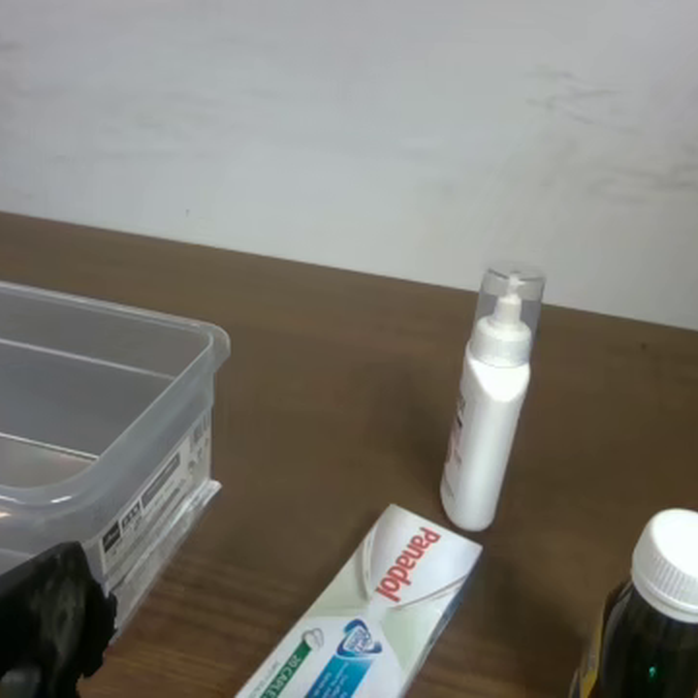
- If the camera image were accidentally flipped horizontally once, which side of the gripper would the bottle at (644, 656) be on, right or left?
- left
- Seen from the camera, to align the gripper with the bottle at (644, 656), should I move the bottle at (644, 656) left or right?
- left
